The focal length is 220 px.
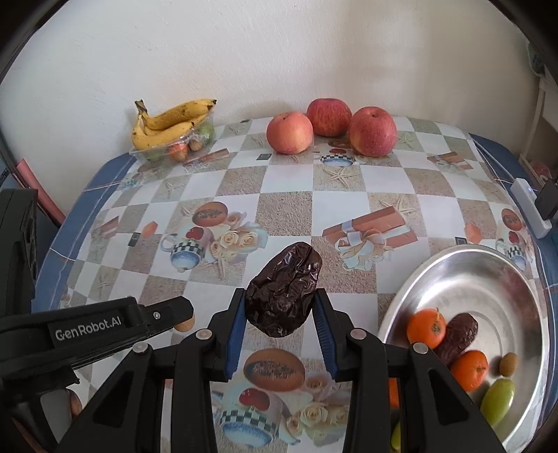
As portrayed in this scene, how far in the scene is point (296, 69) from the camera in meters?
0.313

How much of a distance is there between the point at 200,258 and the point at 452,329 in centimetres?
26.2

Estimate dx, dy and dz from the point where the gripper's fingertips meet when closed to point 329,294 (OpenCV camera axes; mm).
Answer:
(45, 13, 56)

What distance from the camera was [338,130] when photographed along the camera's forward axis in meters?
0.307

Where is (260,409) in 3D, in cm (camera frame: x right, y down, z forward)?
(-1.4, 14.1, 13.5)

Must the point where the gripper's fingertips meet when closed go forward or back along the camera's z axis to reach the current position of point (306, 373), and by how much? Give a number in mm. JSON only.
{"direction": "forward", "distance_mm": 20}

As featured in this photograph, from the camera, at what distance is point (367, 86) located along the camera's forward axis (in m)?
0.311

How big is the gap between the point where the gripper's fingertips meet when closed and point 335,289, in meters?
0.077

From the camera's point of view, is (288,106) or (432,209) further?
(288,106)

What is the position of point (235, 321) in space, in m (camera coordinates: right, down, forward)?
(-0.019, 0.036, 0.087)

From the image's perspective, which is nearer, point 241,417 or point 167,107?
point 241,417

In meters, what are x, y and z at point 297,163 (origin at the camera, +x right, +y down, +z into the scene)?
(0.028, -0.108, 0.290)

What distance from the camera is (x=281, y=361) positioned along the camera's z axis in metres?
0.159

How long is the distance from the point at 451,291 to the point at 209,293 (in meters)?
0.247

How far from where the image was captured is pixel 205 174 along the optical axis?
316mm

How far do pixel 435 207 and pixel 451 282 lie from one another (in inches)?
3.75

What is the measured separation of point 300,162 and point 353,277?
0.183m

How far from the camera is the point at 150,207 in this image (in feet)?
0.988

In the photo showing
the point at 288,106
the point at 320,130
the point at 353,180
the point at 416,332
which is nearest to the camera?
the point at 416,332

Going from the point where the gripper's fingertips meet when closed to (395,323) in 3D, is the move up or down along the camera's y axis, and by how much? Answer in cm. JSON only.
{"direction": "down", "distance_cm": 2.8}

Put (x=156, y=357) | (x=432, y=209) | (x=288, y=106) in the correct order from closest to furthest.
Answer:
(x=156, y=357)
(x=432, y=209)
(x=288, y=106)

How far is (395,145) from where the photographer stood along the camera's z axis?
0.962ft

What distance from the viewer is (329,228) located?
22.0cm

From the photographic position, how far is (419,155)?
0.272 metres

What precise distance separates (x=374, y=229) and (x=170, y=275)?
23.3 cm

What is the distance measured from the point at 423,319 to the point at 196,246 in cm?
24.3
